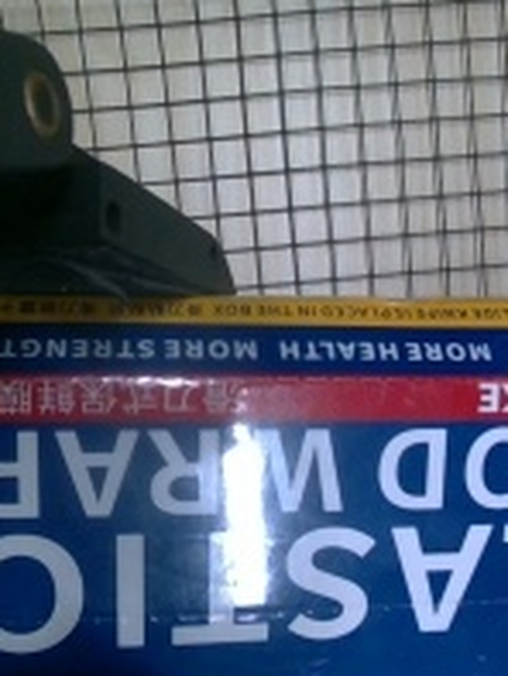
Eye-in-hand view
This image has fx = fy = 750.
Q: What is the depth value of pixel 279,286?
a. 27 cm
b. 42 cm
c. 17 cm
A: a
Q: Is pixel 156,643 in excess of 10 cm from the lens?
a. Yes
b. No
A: b
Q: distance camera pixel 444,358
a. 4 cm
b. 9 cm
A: b
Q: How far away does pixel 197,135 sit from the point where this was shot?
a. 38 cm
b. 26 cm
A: b
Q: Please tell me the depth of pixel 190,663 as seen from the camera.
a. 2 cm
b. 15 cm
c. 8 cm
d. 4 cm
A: c
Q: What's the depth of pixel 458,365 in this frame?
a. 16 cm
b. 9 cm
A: b
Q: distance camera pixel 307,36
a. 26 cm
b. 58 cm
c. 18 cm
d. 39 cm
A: a
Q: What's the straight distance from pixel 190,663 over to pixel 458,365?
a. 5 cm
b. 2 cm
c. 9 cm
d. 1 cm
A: a
